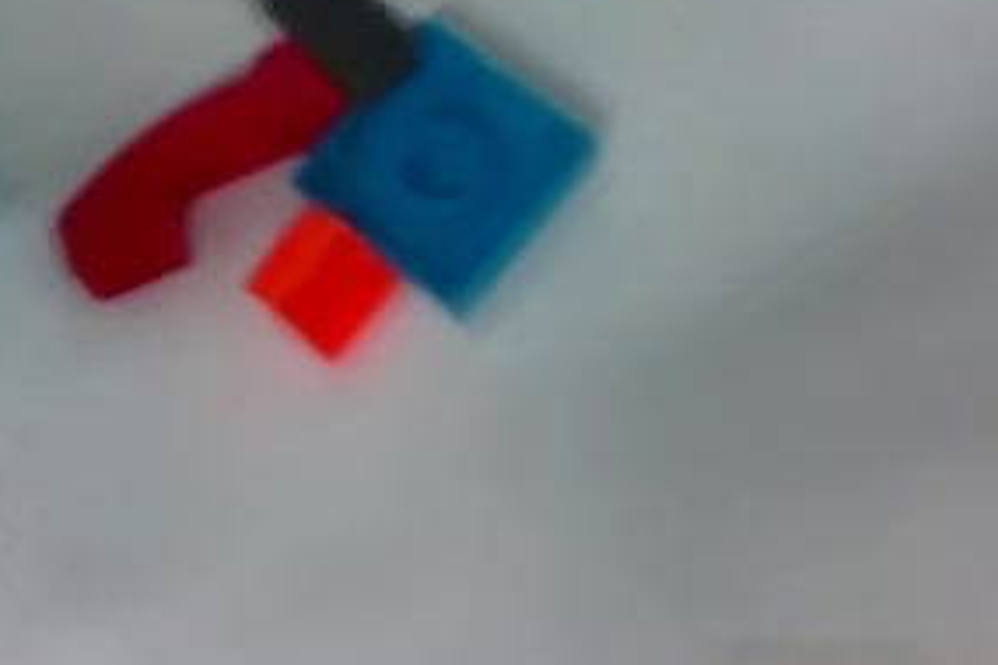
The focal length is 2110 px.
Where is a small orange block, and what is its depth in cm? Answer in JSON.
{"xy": [323, 274], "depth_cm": 29.9}
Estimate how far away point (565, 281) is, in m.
0.303
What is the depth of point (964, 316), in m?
0.290
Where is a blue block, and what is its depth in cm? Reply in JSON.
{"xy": [449, 169], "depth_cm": 30.3}
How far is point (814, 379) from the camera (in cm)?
29.1
